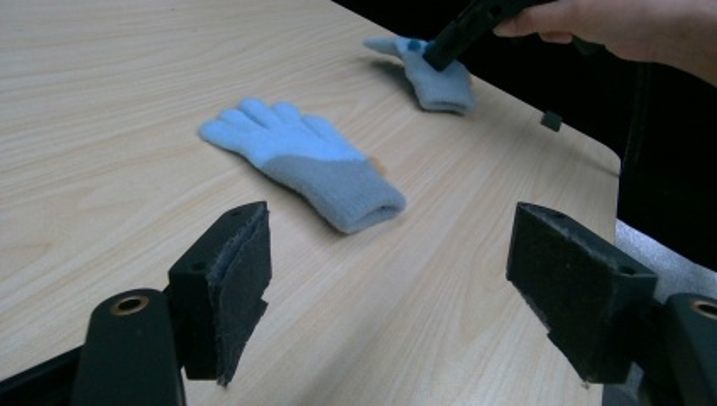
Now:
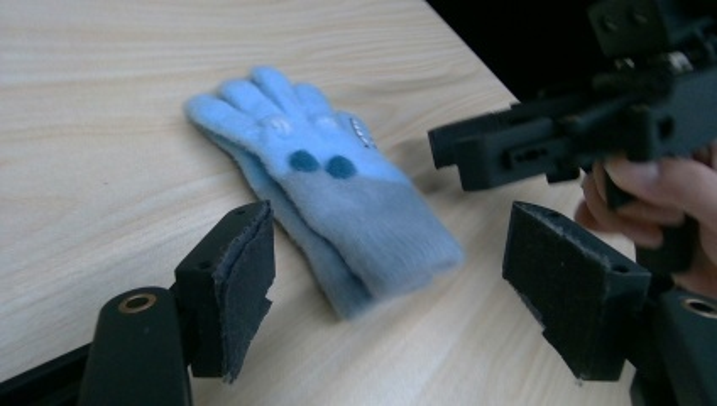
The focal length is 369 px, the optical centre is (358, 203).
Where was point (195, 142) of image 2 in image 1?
[208, 154]
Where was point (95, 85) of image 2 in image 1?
[133, 133]
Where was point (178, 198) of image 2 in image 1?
[207, 189]
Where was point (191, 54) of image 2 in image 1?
[191, 101]
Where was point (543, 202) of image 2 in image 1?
[501, 143]
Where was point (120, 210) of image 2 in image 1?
[171, 201]
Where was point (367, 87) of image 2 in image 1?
[328, 92]
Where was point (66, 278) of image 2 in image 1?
[150, 242]
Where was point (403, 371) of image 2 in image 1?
[396, 268]
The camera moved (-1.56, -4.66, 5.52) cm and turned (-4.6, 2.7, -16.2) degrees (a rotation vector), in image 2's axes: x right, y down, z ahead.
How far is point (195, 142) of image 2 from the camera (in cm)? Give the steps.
Same point in image 1: (208, 154)
Lens distortion: small
Corrected for the turn = (208, 154) rotated by (4.6, -2.7, 16.2) degrees = (209, 78)
Shift in y = 78 - 142 = -64 px
Pixels from centre = 78 - 203 = -125 px
Depth = (focal length * move down - pixels from centre * move ahead) / shift = (369 * (-4.66) - (-125) * 5.52) / (-64) = (-1719.54 - (-690)) / (-64) = -1029.54 / (-64) = 16.1 cm
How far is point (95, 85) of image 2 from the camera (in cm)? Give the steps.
Same point in image 1: (133, 133)
Lens distortion: small
Corrected for the turn = (133, 133) rotated by (4.6, -2.7, 16.2) degrees = (137, 33)
Shift in y = 33 - 85 = -52 px
Pixels from centre = 33 - 203 = -170 px
Depth = (focal length * move down - pixels from centre * move ahead) / shift = (369 * (-4.66) - (-170) * 5.52) / (-52) = (-1719.54 - (-938.4)) / (-52) = -781.14 / (-52) = 15.0 cm
